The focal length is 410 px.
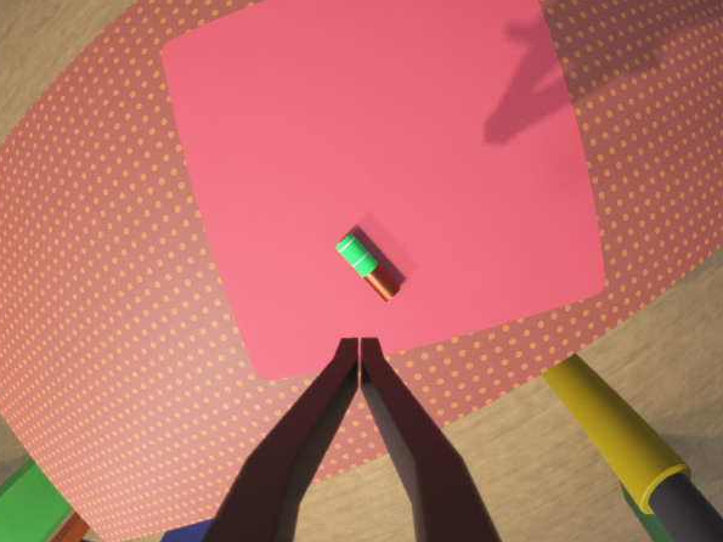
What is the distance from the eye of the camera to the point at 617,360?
1248 millimetres

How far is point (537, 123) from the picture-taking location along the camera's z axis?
1.071 feet

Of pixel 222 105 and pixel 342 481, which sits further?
pixel 342 481

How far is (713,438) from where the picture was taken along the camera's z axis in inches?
51.79

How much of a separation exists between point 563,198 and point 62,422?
66.0 centimetres

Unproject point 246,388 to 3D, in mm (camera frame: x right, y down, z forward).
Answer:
(-118, 120, 395)

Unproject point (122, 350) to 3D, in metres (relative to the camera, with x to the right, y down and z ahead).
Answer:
(-0.266, 0.088, 0.395)

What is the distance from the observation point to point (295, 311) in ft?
1.23

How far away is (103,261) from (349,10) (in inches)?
13.75

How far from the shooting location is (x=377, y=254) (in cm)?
35.9

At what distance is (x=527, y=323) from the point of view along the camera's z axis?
0.37 m

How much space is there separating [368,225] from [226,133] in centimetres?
15.5

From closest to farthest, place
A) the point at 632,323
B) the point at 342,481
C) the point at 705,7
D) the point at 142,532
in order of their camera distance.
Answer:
the point at 705,7
the point at 142,532
the point at 632,323
the point at 342,481

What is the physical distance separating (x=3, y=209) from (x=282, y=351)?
0.40 m

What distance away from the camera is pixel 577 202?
33.9 centimetres

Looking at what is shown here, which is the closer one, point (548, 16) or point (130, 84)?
point (548, 16)

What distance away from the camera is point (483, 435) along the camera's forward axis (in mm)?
1328
